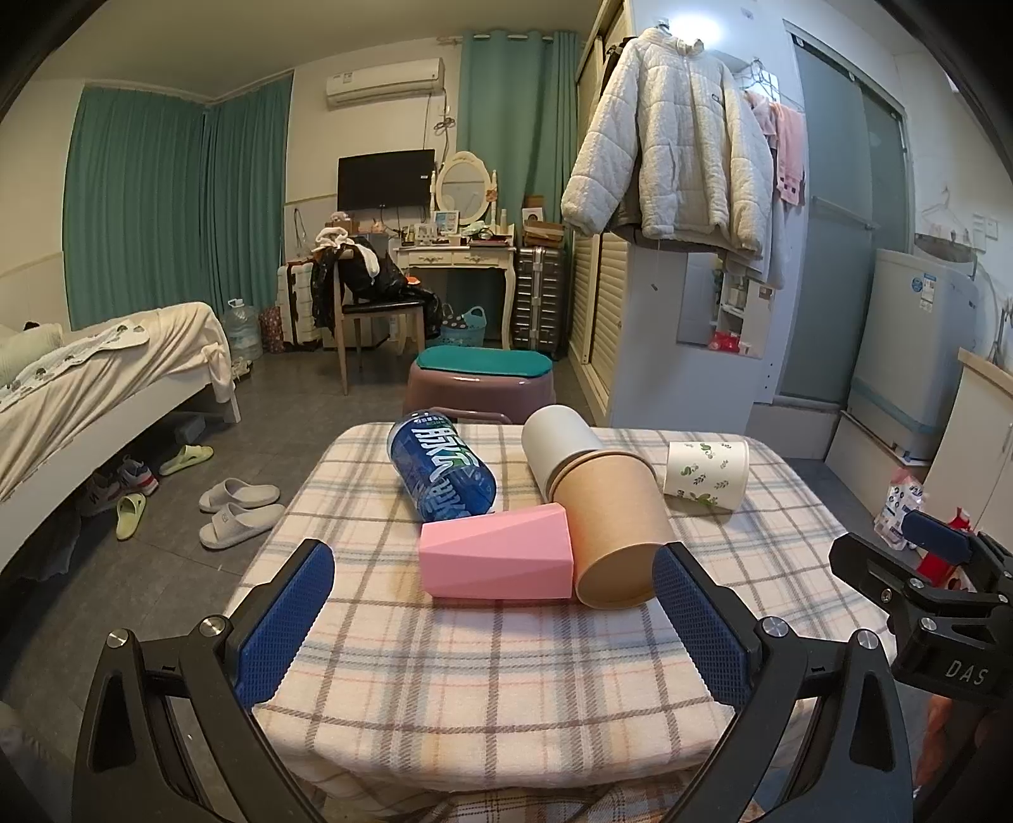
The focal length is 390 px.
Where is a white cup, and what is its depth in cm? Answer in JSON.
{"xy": [558, 444], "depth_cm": 33.2}
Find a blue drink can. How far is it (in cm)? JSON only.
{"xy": [444, 469], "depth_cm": 29.1}
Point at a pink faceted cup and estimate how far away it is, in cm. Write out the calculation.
Location: (497, 561)
Endpoints: (419, 557), (571, 551)
Size in the image = √((571 - 419)² + (557 - 551)²) = 152 px
Physical size ≈ 9.6 cm
Distance from the camera = focal length × physical size / size in the image = 390 × 9.6 / 152 = 24.6 cm
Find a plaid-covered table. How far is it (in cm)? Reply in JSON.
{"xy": [494, 665], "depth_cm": 21.1}
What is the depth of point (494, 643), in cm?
22.7
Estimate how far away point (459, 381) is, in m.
0.812
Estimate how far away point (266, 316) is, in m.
2.517
